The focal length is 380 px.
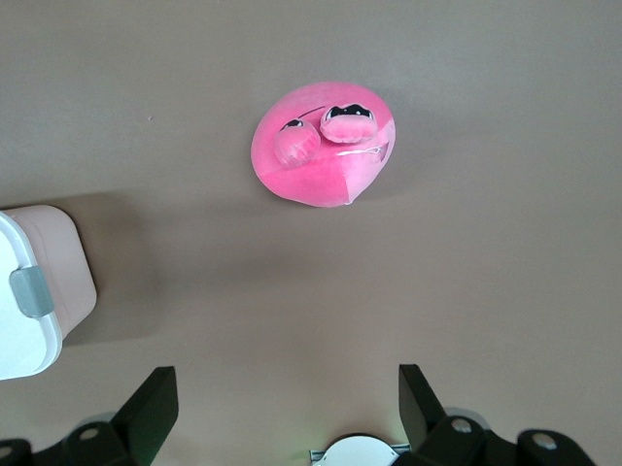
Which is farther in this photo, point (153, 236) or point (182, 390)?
point (182, 390)

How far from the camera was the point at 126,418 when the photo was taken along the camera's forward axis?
4.49 inches

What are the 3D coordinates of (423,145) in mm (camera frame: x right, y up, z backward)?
(160, 130, -545)

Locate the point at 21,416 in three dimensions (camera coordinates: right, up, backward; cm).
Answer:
(-55.3, -34.7, -70.9)

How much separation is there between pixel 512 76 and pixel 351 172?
11.42 inches

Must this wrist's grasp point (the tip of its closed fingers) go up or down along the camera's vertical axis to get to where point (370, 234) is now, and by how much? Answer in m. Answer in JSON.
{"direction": "up", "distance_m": 0.060}

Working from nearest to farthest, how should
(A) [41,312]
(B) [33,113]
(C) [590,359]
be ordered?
(A) [41,312], (B) [33,113], (C) [590,359]

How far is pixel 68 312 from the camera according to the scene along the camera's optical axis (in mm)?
534

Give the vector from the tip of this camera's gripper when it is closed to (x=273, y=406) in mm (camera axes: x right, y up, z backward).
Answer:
(-61, -252, -515)

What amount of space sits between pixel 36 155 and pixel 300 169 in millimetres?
442

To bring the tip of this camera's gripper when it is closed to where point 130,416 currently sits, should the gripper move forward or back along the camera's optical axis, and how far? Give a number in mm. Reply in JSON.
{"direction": "back", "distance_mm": 50}

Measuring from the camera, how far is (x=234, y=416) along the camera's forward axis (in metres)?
0.688

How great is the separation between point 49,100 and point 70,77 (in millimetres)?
50

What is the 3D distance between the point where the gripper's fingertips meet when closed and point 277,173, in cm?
31.2

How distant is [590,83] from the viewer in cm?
51.3

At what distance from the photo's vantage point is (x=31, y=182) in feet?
1.914

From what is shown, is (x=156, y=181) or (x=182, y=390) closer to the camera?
(x=156, y=181)

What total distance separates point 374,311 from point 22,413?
689 millimetres

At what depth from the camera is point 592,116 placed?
1.718 feet

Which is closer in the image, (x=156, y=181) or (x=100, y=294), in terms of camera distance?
(x=156, y=181)

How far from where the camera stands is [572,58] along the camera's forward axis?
50.6cm

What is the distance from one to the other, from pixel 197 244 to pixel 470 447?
555 mm

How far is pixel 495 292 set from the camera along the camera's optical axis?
23.68 inches

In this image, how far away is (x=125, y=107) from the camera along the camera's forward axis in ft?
1.799

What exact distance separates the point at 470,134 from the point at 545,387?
18.05 inches

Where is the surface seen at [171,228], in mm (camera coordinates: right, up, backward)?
(-225, 9, -595)

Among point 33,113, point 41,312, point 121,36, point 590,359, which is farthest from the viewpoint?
point 590,359
